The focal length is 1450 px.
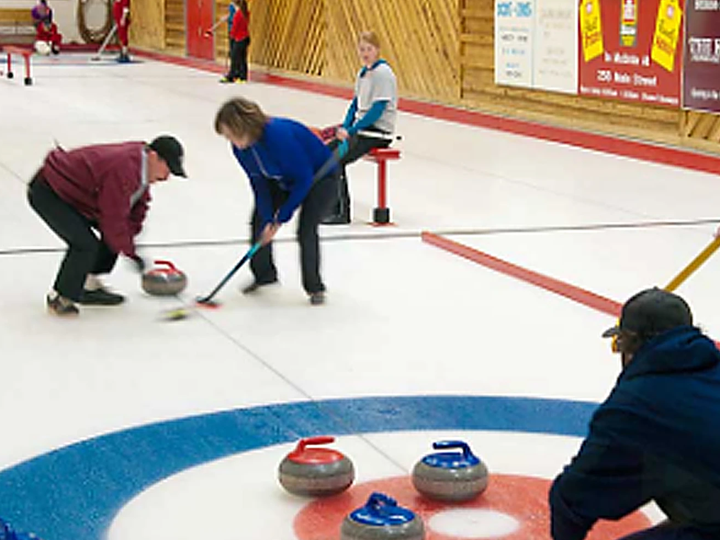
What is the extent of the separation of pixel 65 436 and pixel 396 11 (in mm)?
15360

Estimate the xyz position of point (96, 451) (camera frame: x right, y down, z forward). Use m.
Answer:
(-1.00, 0.69, 5.53)

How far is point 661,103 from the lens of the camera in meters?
14.6

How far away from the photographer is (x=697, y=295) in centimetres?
831

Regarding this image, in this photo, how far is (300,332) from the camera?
7.58m

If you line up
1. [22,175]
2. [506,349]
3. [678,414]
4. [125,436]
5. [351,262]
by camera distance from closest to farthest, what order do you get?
[678,414]
[125,436]
[506,349]
[351,262]
[22,175]

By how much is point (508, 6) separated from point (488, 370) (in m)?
11.3

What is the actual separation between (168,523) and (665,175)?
958 cm

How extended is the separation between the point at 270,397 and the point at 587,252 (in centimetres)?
389

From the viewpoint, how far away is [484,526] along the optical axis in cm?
472

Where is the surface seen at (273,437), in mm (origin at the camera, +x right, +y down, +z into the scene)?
(-341, 660, 5726)

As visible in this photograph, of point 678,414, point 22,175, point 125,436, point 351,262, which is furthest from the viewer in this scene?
point 22,175

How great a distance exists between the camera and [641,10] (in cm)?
1487

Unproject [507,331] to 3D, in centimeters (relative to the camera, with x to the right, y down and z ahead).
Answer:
(77, 32, 753)

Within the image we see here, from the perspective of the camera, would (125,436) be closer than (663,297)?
No

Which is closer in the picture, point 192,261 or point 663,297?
point 663,297

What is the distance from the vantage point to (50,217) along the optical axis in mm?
7810

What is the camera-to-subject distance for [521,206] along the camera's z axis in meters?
11.7

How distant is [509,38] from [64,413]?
1216 centimetres

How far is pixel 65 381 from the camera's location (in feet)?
21.7

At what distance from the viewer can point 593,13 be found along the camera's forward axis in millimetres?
15691

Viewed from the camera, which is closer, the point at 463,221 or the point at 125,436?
the point at 125,436

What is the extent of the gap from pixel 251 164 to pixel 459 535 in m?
3.62
